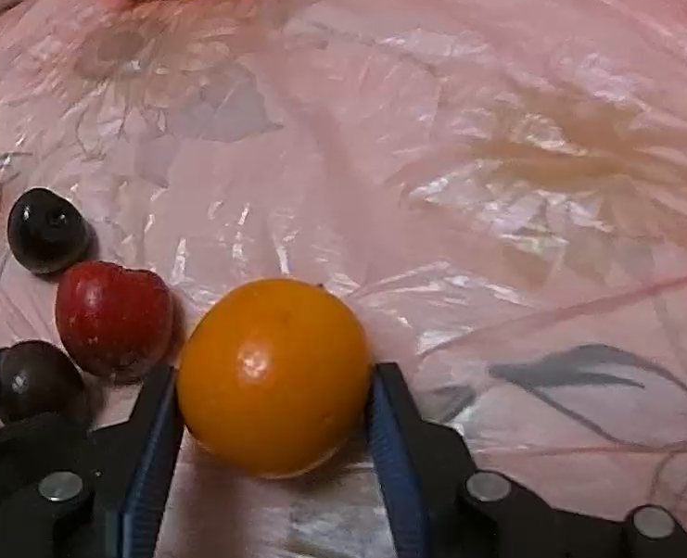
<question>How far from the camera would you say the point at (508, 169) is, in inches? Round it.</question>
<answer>6 inches</answer>
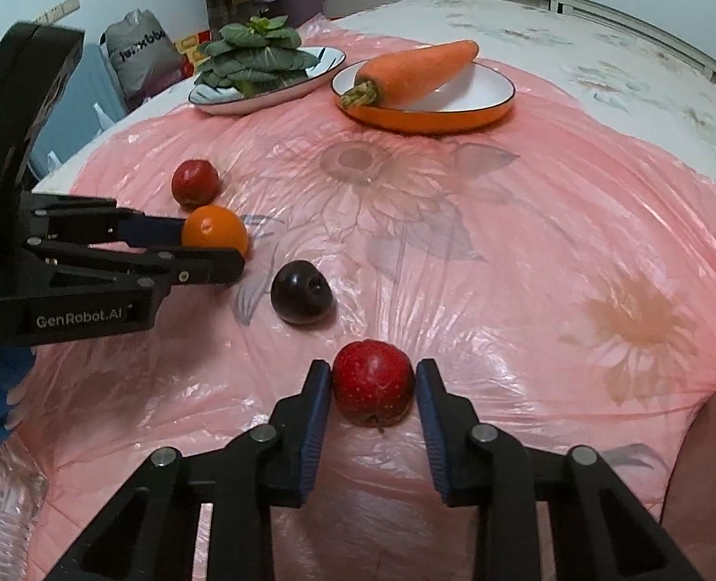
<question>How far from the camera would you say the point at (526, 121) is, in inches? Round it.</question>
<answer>9 inches</answer>
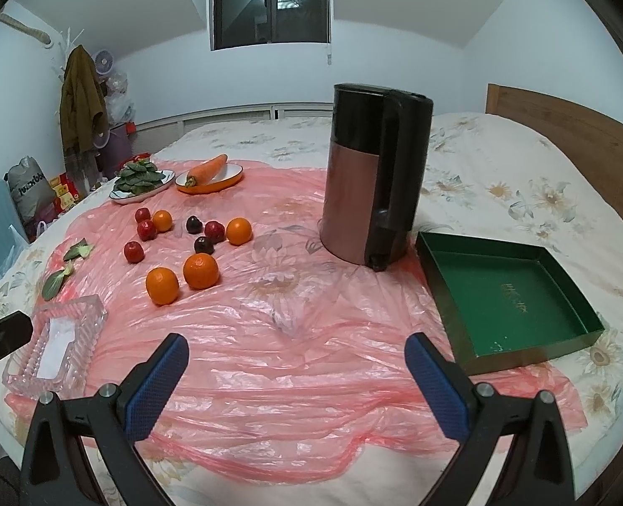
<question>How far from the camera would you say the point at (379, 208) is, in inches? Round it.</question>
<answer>12 inches</answer>
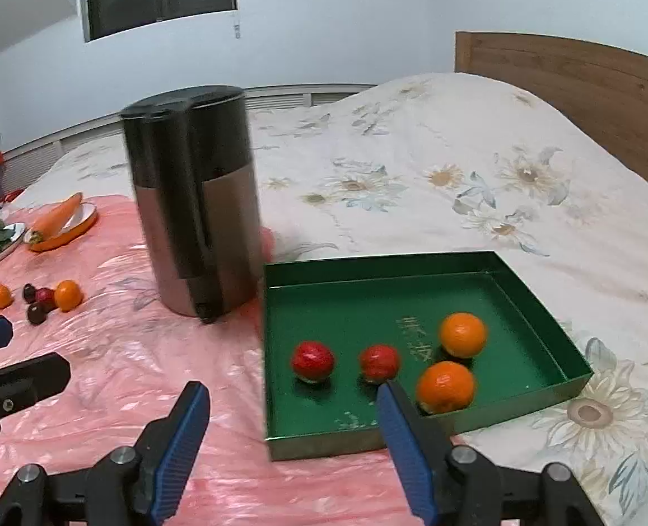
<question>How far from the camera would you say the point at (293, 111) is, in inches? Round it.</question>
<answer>54 inches</answer>
